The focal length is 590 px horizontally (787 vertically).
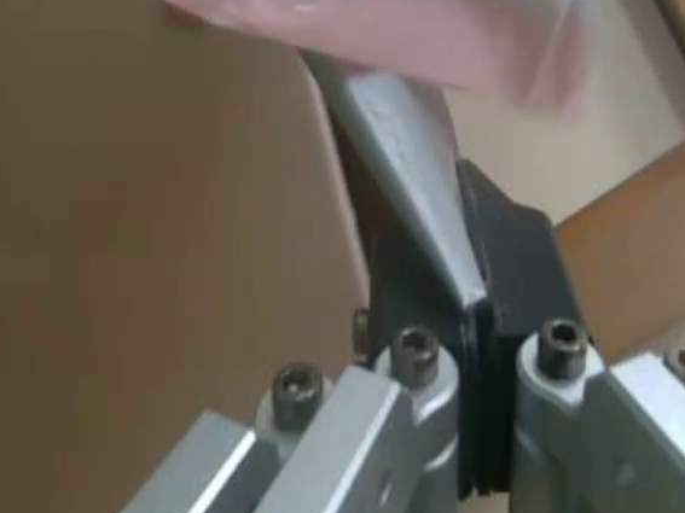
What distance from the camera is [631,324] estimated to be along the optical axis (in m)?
0.540

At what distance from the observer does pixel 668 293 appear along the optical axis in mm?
505

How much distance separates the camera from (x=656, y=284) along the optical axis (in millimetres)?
474

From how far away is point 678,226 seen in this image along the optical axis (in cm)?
38.5

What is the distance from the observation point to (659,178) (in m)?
0.325

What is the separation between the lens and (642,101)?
1.099 ft

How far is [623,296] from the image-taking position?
46.5cm

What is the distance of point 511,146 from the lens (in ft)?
1.228

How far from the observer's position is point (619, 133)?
13.32 inches
